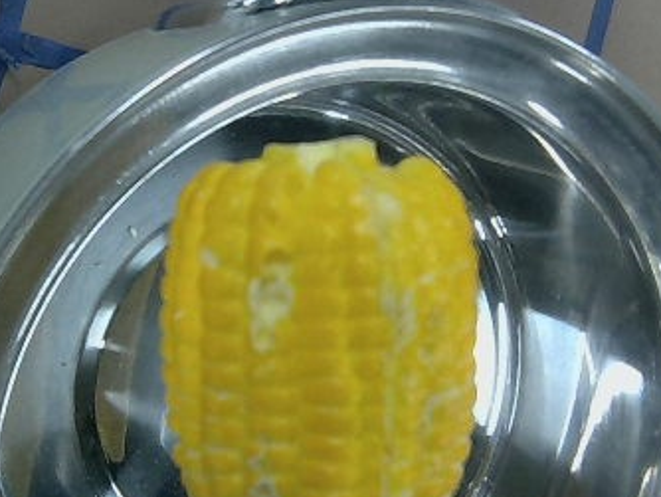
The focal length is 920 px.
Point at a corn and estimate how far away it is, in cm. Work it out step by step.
Location: (319, 311)
Opposite edges: (171, 426), (470, 426)
Apparent span = 470 - 171 = 299 px
Actual span ≈ 4.8 cm
Depth = focal length * actual span / apparent span = 920 * 4.8 / 299 = 14.8 cm
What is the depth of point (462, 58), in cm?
23.1
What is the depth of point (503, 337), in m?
0.335
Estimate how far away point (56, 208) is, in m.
0.193
